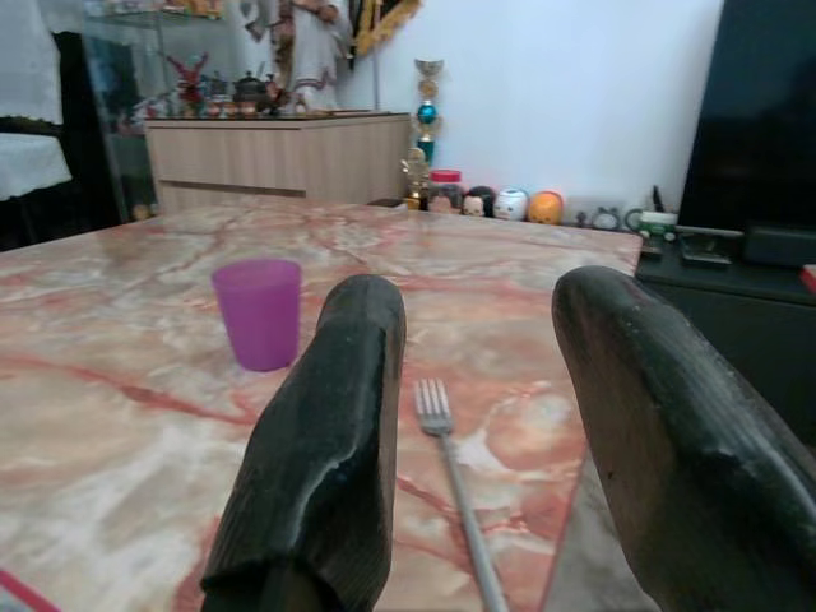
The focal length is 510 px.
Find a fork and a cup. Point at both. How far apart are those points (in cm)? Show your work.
Fork: at (429, 392), depth ≈ 40.5 cm
Cup: at (256, 290), depth ≈ 40.2 cm
Gap across the image ≈ 15.8 cm
Depth gap = 40.5 - 40.2 = 0.3 cm
Distance = √(gap across the image² + depth gap²) = √(15.8² + 0.3²) = 15.8 cm
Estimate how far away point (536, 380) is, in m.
0.43
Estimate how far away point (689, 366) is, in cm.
6.4
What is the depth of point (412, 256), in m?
0.76
